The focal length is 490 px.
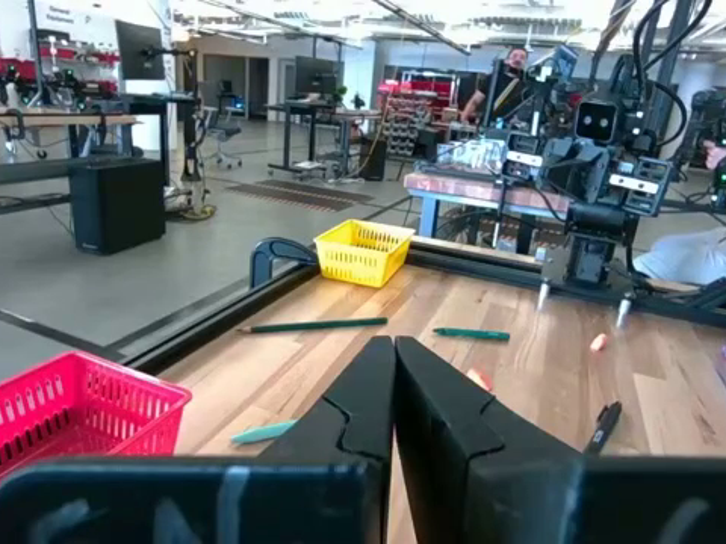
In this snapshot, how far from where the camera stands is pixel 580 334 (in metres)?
0.599

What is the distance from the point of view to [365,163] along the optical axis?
516.2 centimetres

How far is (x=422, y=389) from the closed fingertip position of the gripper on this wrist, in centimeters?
3.1

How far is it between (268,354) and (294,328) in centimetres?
6.3

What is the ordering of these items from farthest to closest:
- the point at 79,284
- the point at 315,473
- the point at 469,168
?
the point at 79,284 → the point at 469,168 → the point at 315,473

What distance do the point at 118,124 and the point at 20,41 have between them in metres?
0.926

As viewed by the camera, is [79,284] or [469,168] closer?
[469,168]

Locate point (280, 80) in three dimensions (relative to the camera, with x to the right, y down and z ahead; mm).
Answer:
(-849, -1964, 5022)

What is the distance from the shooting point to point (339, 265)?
2.263 ft

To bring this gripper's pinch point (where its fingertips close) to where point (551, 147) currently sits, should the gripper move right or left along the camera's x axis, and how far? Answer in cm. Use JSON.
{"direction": "right", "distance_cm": 22.4}

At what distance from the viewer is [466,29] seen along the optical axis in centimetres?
460.1

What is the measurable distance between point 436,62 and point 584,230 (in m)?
4.583

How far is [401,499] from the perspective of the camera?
32.6 centimetres

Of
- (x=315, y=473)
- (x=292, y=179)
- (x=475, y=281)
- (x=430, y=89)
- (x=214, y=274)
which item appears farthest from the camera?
(x=292, y=179)

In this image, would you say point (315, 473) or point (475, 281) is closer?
point (315, 473)

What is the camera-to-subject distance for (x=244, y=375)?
1.473ft

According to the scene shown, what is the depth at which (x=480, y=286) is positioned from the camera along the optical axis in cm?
73.4

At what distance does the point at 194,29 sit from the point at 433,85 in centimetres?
244.3

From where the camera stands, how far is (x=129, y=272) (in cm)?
287.8

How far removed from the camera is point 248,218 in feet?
13.722

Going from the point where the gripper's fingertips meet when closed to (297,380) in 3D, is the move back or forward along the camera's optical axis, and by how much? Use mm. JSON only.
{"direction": "forward", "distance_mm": 339}

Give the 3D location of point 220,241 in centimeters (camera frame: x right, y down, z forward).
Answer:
(-104.9, -22.6, 357.7)

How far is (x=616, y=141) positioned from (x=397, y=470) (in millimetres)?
473

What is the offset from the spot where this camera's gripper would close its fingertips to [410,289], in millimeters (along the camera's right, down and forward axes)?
(58, 5, 585)

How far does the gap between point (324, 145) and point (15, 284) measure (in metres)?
3.710

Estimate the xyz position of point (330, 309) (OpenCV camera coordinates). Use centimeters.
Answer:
(-4.1, 4.6, 60.7)

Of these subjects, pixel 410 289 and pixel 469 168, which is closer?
pixel 410 289
